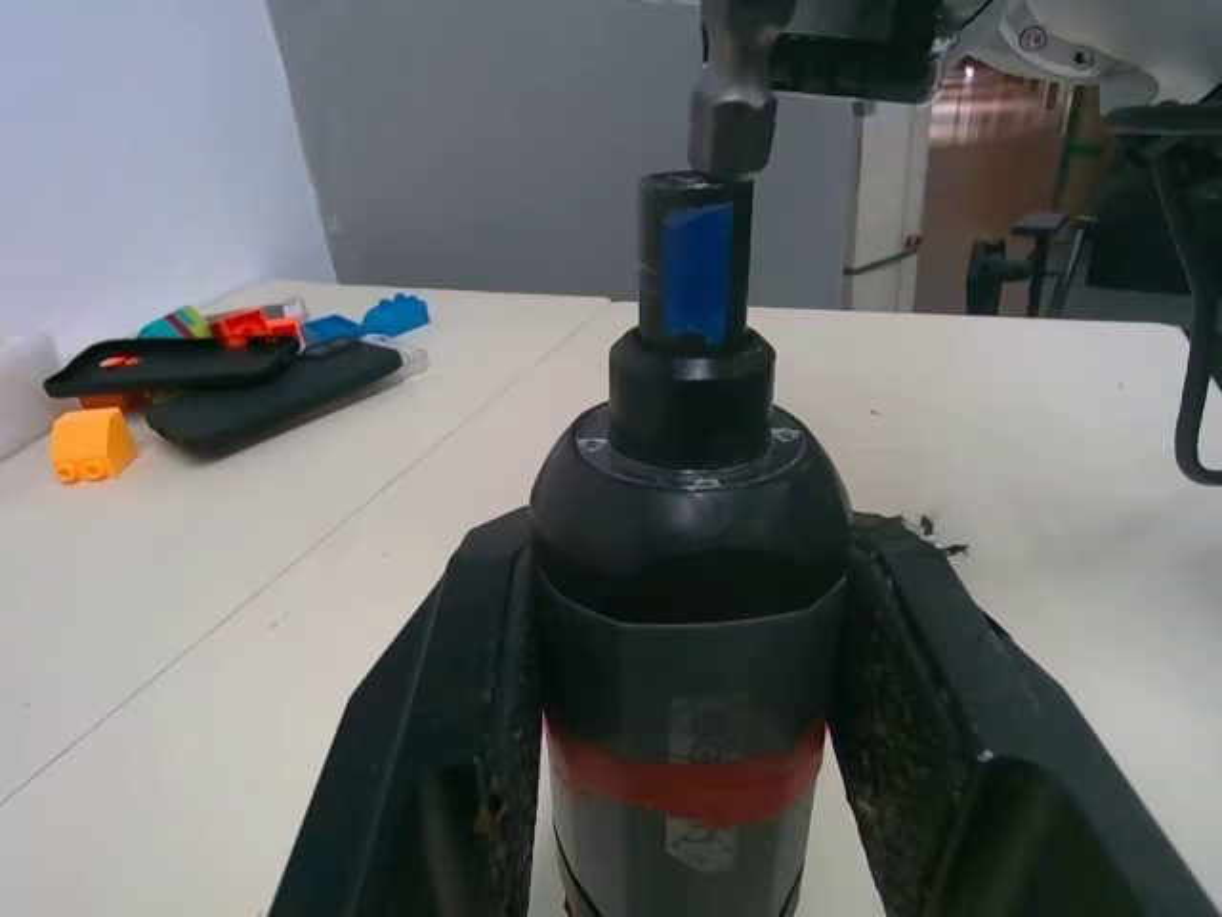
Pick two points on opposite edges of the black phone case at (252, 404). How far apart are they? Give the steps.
Actual size: about 15.1 cm
Endpoints: (166, 437), (397, 351)
Apparent size = sqrt((397 - 166)^2 + (437 - 351)^2) = 246 px
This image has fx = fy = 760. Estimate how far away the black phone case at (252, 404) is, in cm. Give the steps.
Distance from the camera = focal length * actual size / apparent size = 760 * 15.1 / 246 = 46.7 cm
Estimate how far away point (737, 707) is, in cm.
7.2
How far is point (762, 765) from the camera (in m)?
0.076
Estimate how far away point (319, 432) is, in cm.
45.8
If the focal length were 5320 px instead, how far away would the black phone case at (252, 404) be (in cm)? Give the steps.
Distance from the camera = focal length * actual size / apparent size = 5320 * 15.1 / 246 = 326.6 cm
